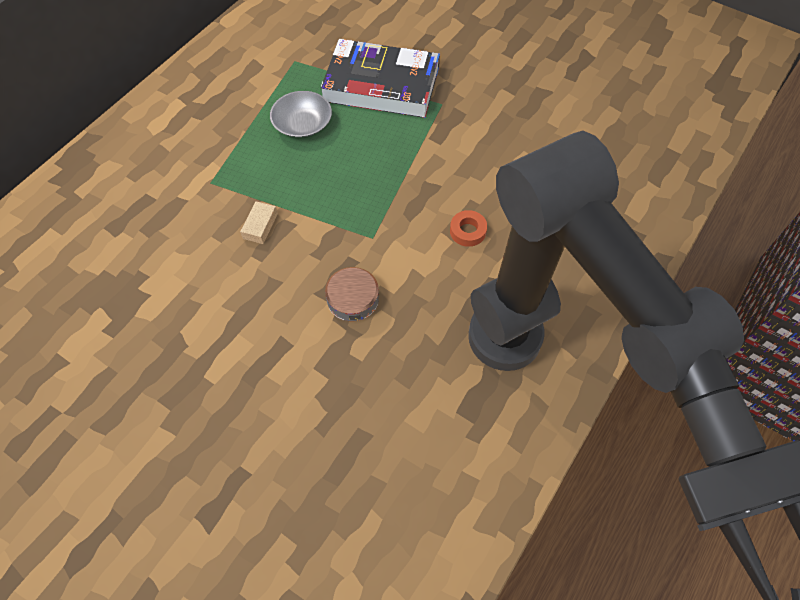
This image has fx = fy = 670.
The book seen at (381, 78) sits 1.28 meters from the camera.
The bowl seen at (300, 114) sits 1.28 meters from the camera.
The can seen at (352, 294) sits 1.06 meters from the camera.
